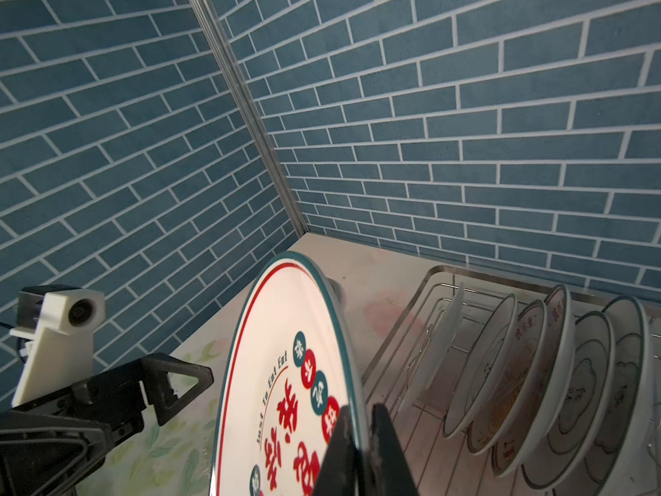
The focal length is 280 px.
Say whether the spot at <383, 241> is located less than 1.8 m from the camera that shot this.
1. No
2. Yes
2. Yes
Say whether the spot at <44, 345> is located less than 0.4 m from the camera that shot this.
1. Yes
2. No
1. Yes
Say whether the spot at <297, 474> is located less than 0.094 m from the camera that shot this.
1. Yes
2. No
2. No
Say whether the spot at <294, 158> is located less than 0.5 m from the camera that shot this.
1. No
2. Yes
1. No
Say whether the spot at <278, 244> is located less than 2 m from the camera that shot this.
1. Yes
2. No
1. Yes
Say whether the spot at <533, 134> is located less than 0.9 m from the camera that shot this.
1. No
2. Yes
2. Yes
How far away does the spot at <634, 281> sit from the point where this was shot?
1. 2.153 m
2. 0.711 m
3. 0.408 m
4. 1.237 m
3. 0.408 m
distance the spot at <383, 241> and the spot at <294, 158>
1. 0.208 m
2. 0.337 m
2. 0.337 m
